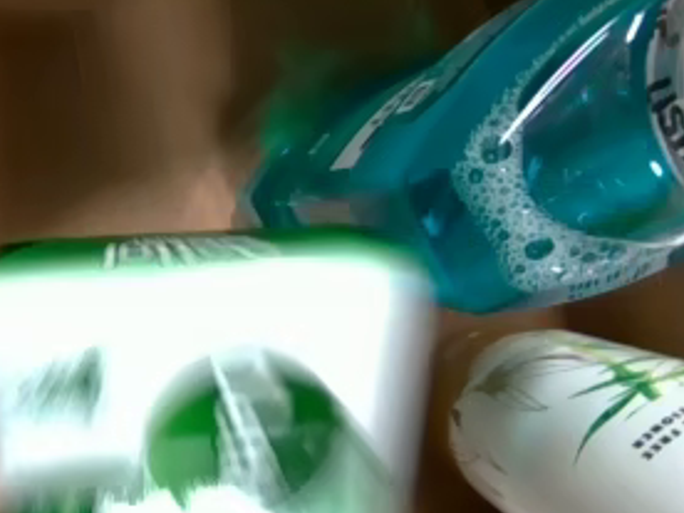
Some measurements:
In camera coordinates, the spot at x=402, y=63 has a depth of 23.2 centimetres.
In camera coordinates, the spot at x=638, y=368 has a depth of 17.8 centimetres.
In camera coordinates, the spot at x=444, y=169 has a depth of 10.1 centimetres.
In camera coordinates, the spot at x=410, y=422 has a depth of 23.7 centimetres.
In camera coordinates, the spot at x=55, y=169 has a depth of 20.6 centimetres.
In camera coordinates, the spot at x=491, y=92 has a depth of 10.2 centimetres.
